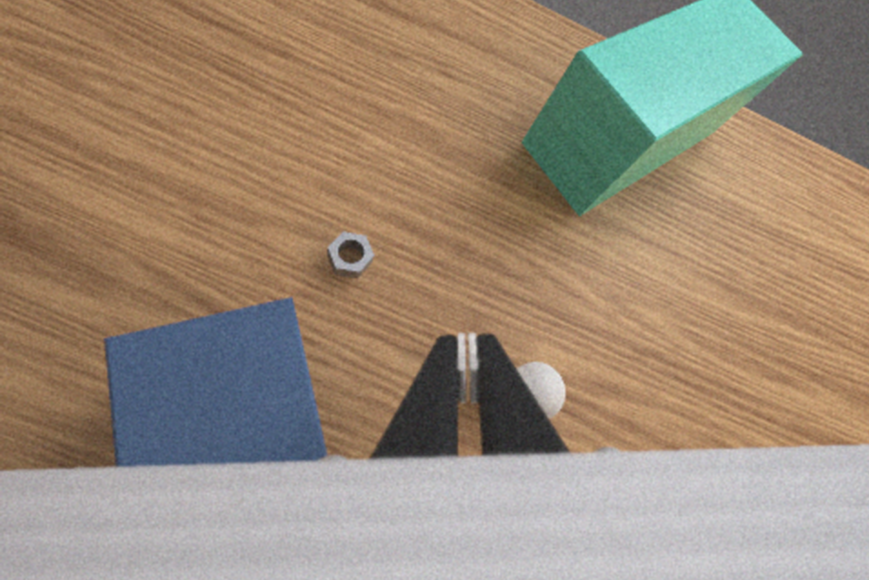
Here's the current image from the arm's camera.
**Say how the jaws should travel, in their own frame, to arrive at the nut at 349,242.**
Go 4.7 centimeters left, 0.9 centimeters up and 8.2 centimeters forward.

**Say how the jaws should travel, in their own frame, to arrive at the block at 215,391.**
Go 6.6 centimeters left, 1.0 centimeters down and 0.3 centimeters back.

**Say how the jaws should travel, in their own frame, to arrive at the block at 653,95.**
Go 7.6 centimeters right, 6.7 centimeters up and 9.0 centimeters forward.

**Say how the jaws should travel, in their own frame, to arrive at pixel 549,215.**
Go 4.2 centimeters right, 1.2 centimeters up and 12.2 centimeters forward.

